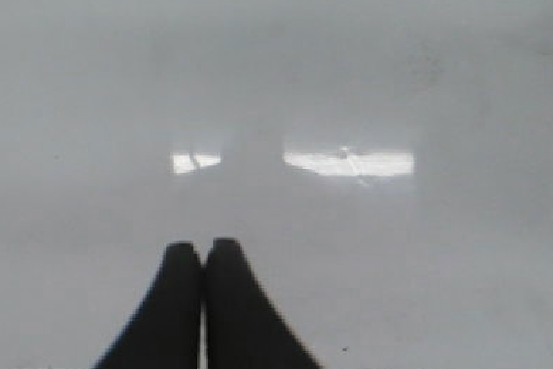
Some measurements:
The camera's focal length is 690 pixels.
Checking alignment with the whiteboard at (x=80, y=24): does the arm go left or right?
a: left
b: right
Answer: a
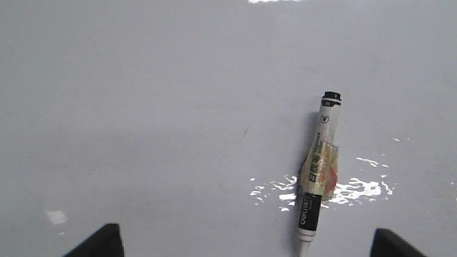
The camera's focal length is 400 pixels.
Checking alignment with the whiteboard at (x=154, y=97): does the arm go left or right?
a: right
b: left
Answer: b
